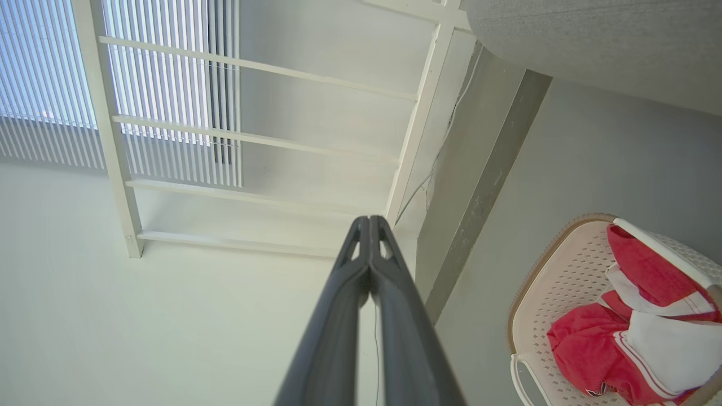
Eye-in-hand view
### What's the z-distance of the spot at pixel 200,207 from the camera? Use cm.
about 99.5 centimeters

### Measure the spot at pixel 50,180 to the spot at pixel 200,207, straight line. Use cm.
about 54.5 centimeters

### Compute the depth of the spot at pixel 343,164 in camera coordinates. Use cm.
about 106.8 centimeters

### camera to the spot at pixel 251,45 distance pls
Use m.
about 0.859 meters

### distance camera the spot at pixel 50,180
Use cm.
about 93.9 centimeters

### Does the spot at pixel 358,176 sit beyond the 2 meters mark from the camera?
no

